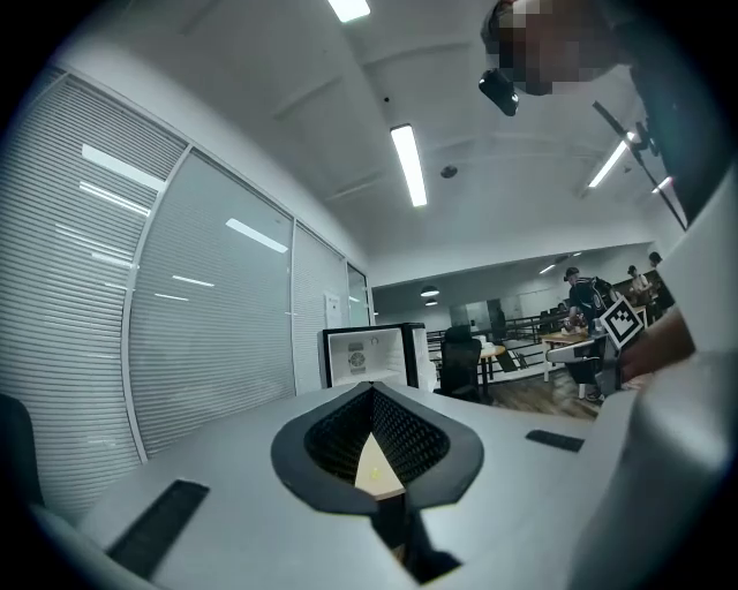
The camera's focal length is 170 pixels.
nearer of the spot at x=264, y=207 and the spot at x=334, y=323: The spot at x=264, y=207.
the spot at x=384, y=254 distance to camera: 3.48 m.
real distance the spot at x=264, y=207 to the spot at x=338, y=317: 1.40 m.
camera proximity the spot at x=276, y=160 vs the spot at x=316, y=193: The spot at x=276, y=160.
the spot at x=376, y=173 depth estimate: 2.17 m.
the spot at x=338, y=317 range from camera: 2.09 m.
